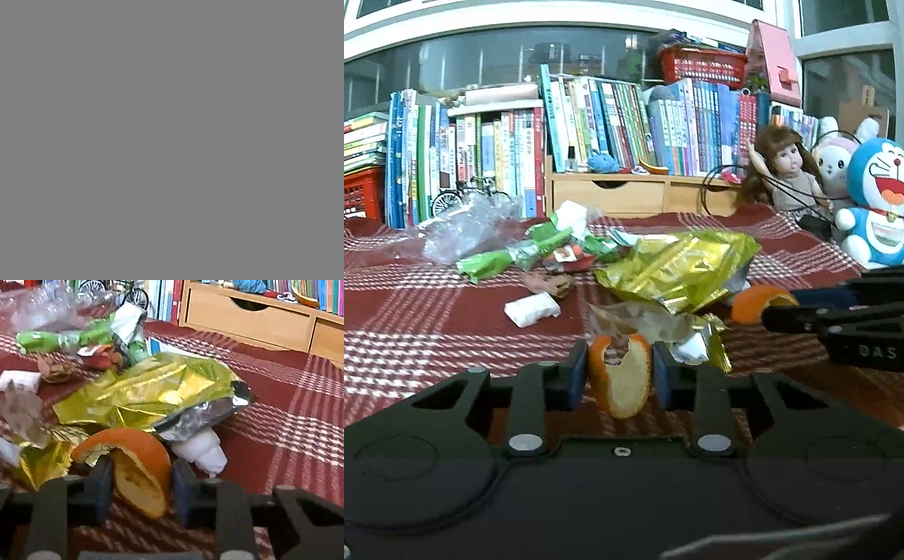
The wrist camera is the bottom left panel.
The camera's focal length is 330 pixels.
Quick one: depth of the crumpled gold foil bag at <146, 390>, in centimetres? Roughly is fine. From the lens, the crumpled gold foil bag at <146, 390> is about 26 cm away.
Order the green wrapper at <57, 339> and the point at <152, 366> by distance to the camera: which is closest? Between the green wrapper at <57, 339> and the point at <152, 366>, the one closer to the camera is the point at <152, 366>.
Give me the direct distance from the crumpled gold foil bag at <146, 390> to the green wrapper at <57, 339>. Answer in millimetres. The estimated distance from the green wrapper at <57, 339> to the crumpled gold foil bag at <146, 390> is 183 mm.
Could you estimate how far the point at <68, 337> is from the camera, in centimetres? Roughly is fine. Relative to the camera, the point at <68, 337> sits at a depth of 38 cm.
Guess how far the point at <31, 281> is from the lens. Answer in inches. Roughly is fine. The distance from the camera to the point at <31, 281> is 27 in.
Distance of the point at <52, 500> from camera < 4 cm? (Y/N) N.
